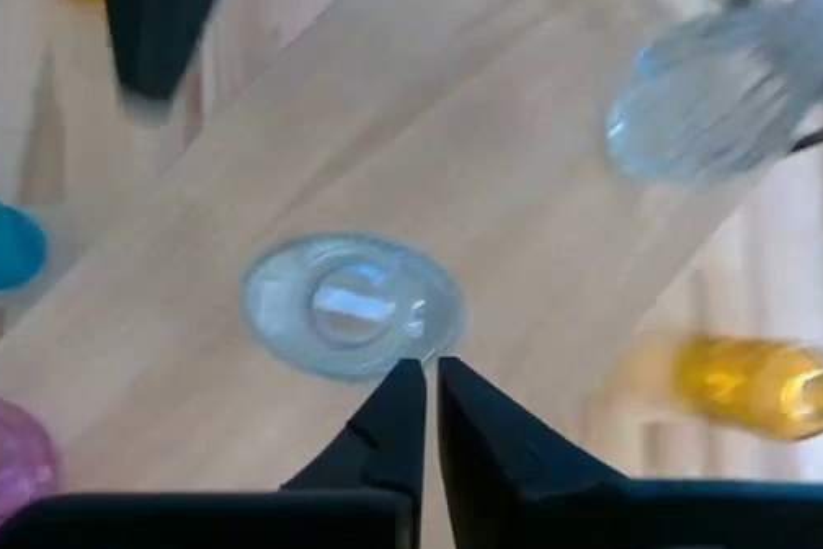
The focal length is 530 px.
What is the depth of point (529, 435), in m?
0.071
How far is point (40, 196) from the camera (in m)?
0.363
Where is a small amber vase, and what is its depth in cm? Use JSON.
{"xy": [766, 386], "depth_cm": 30.3}
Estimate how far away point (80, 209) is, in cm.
36.4
